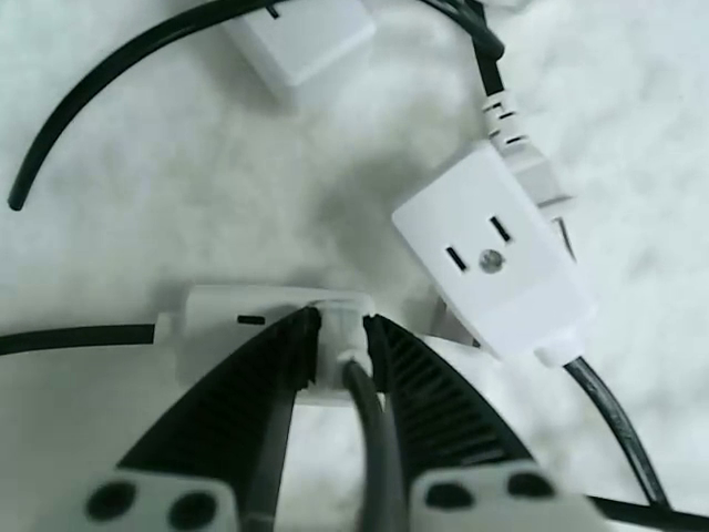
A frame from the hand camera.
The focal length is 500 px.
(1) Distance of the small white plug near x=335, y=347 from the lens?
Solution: Maybe 12.3 centimetres.
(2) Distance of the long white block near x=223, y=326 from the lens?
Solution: Maybe 13.0 centimetres.
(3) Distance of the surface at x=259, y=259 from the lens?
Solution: Maybe 13.4 centimetres.
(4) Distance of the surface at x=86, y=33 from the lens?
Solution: Maybe 13.0 centimetres.
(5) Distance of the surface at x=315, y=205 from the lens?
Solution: Maybe 13.4 centimetres.
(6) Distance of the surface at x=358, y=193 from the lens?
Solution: Maybe 13.4 centimetres.
